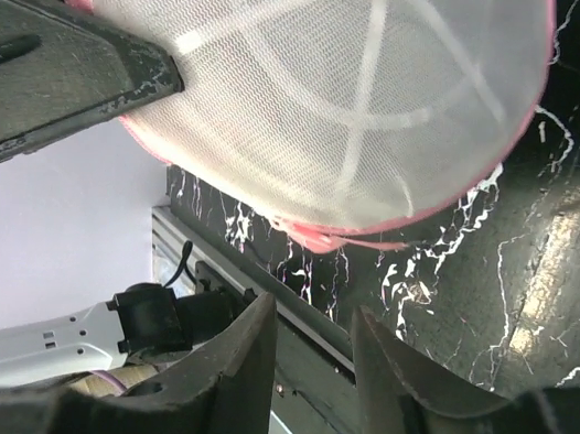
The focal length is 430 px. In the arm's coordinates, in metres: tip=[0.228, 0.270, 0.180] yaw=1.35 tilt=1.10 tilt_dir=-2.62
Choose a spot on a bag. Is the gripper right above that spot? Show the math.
Bag: at (342, 108)
Going straight down, the gripper lands at: (542, 261)
Gap right in the picture ≈ 0.018 m (measured parallel to the ground, though from here the point appears left of the landing spot)
Gap up in the picture ≈ 0.065 m
Picture right, in the arm's axes = (cos(yaw), sin(yaw)) = (cos(1.35), sin(1.35)) = (0.219, 0.976)
Picture up, in the arm's axes = (-sin(yaw), cos(yaw)) = (-0.976, 0.219)
Move = gap right · picture right + gap up · picture up = 0.018 · (0.219, 0.976) + 0.065 · (-0.976, 0.219) = (-0.059, 0.032) m
Target = tip + move = (0.228, 0.270) + (-0.059, 0.032) = (0.169, 0.302) m
Distance to move = √((-0.059)² + 0.032²) = 0.067 m
Lined up (within 0.02 m)? 0.067 ≥ 0.02, so no
